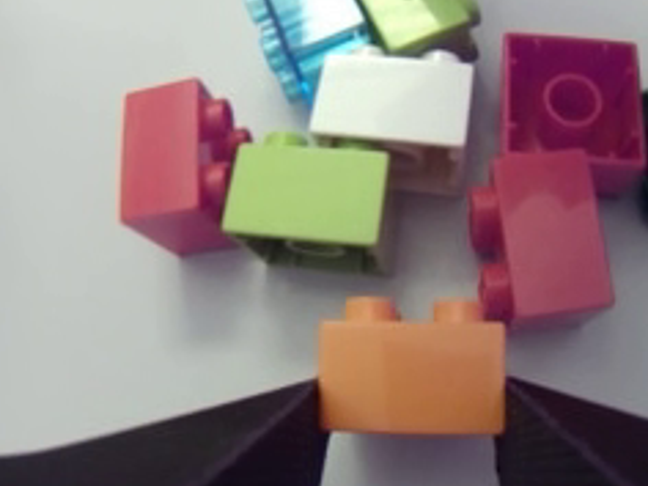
How wide does the orange brick near (413, 374) measure? Measure in centimetres.
=> 1.9 cm
How long does the orange brick near (413, 374) measure from end to end? Measure in centimetres.
=> 3.2 cm
How much is the distance from the orange brick near (413, 374) to the green brick near (303, 215)? Measure in centimetres.
=> 3.7 cm
